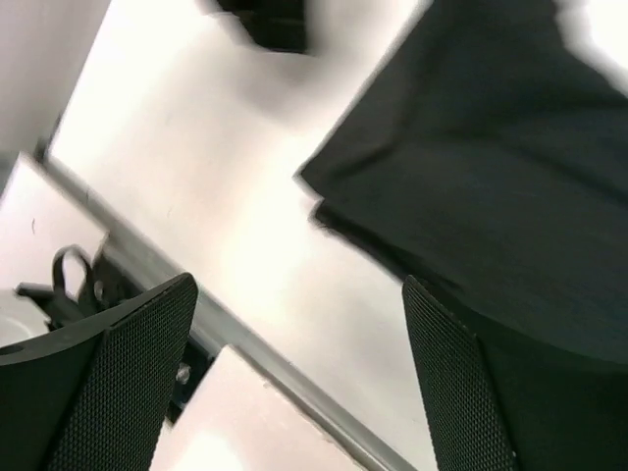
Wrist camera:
Laterally, the black cloth at [491, 167] lies away from the gripper tips by 5.6 inches right.
For the fingertips to be even with the black cloth at [491, 167], the arm must advance 5.9 inches.
